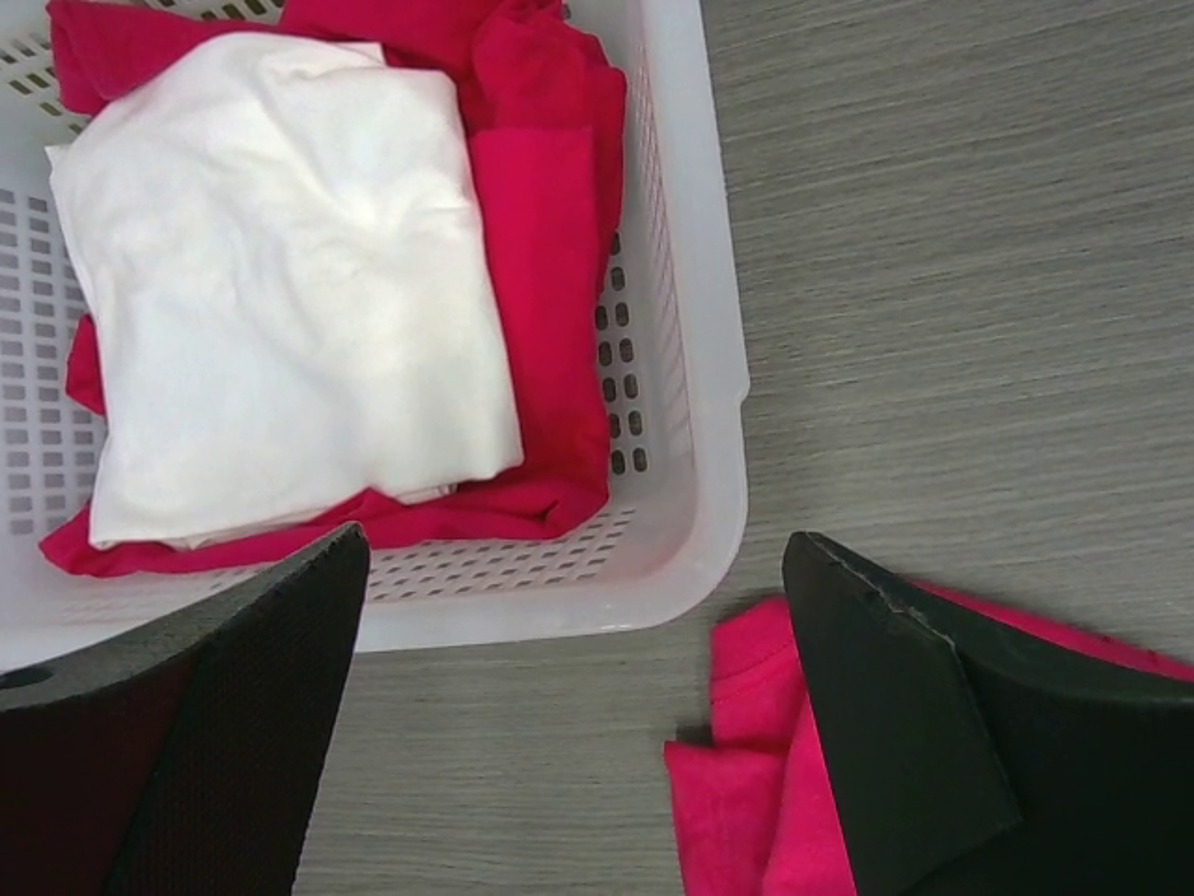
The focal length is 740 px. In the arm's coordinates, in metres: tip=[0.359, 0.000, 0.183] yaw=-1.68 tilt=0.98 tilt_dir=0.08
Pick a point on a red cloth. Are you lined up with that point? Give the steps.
Red cloth: pixel (536, 83)
Going straight down, the gripper lands at: (660, 530)
Error right in the picture ≈ -0.051 m
Error up in the picture ≈ 0.168 m
Picture right, in the arm's axes = (cos(yaw), sin(yaw)) = (cos(-1.68), sin(-1.68)) = (-0.109, -0.994)
Picture up, in the arm's axes = (-sin(yaw), cos(yaw)) = (0.994, -0.109)
Move = error right × picture right + error up × picture up = -0.051 × (-0.109, -0.994) + 0.168 × (0.994, -0.109) = (0.173, 0.032) m
New position = tip + move = (0.359, 0.000) + (0.173, 0.032) = (0.532, 0.032) m
Length of the move = √(0.173² + 0.032²) = 0.176 m
Lined up (within 0.02 m)? 0.176 ≥ 0.02, so no
